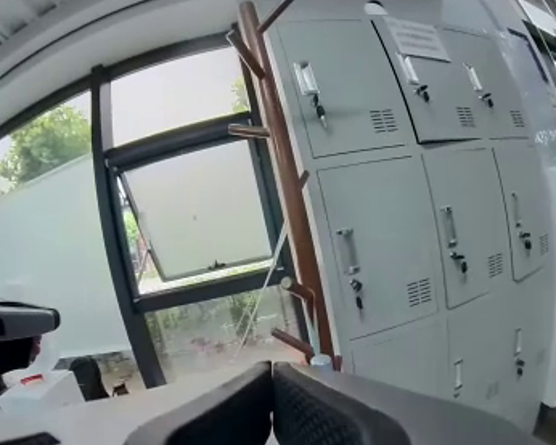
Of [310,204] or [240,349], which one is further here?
[240,349]

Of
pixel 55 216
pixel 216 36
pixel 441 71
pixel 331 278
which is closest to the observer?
pixel 331 278

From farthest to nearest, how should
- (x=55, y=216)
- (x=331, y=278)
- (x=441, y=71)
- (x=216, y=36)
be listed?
(x=216, y=36), (x=55, y=216), (x=441, y=71), (x=331, y=278)

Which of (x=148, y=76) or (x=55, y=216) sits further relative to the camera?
(x=148, y=76)

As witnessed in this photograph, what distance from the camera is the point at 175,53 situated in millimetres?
1389

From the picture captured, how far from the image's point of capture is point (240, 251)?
159.2 centimetres

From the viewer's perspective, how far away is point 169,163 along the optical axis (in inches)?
53.76

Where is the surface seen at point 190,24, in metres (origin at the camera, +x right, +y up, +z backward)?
(-0.534, 1.253, -1.258)

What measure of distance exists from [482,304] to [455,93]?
2.118 feet

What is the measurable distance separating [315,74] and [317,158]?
0.781 ft

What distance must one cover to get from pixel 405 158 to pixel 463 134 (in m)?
0.239

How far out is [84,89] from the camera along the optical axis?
1.321m

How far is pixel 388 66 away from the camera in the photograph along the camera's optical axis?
0.613m

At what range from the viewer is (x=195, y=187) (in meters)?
1.424

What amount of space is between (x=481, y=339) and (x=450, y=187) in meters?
0.484

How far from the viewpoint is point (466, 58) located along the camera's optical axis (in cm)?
64.4

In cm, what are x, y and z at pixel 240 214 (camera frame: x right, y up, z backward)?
(-23.8, 5.2, -152.1)

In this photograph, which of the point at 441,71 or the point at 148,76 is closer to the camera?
the point at 441,71

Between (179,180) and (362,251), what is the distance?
119.9 centimetres

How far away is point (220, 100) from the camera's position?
1.419m

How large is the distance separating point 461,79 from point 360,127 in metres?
0.449

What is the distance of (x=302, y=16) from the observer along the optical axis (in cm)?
61.2

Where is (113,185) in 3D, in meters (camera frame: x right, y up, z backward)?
(-0.952, 0.228, -1.243)
